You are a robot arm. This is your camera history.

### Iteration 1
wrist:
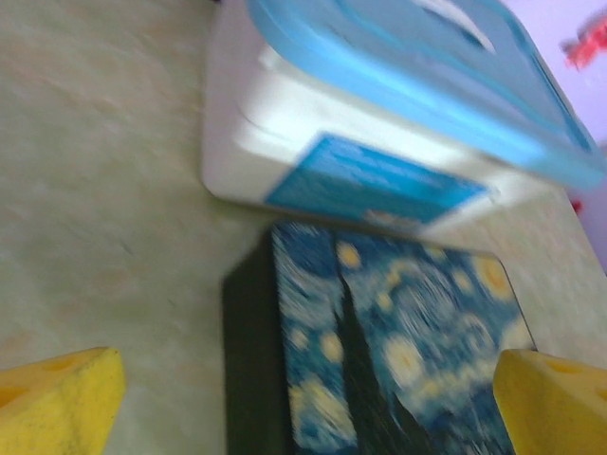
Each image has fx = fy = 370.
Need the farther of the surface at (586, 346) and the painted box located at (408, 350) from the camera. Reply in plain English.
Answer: The surface at (586, 346) is further.
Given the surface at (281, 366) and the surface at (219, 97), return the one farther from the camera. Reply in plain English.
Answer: The farther one is the surface at (219, 97).
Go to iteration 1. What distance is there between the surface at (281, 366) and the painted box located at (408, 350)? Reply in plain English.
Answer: Best guess: 0.091 m.

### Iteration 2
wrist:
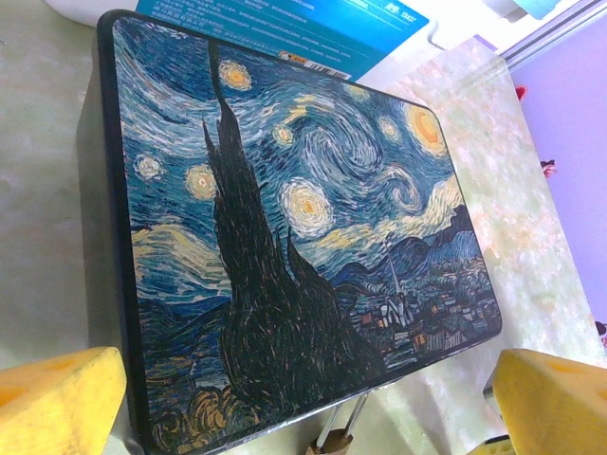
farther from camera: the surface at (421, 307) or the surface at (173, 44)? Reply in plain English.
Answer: The surface at (421, 307) is further away.

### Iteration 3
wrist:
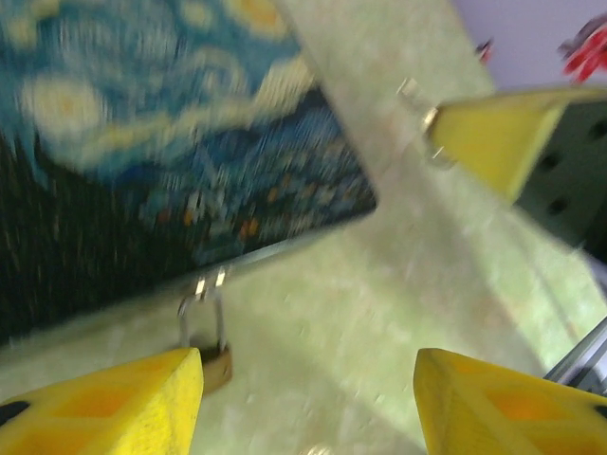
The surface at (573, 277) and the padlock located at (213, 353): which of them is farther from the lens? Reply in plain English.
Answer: The more distant is the surface at (573, 277).
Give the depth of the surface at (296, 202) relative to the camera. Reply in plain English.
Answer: 0.206 m or so.
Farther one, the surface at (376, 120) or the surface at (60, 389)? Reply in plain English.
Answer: That would be the surface at (376, 120).
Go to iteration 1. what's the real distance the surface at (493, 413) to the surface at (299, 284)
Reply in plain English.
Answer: They're about 0.162 m apart.
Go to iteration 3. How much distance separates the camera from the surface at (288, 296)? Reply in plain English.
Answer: Depth: 0.281 m.
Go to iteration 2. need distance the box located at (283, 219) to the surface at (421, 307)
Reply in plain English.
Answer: They're about 0.099 m apart.
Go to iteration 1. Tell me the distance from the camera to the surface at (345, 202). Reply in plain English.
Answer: The depth is 0.327 m.
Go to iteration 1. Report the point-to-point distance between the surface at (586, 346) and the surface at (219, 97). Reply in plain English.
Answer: The distance is about 0.590 m.
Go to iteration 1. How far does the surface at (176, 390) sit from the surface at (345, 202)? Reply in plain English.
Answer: About 0.195 m.
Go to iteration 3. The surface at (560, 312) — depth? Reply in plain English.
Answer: The camera is 0.467 m from the surface at (560, 312).
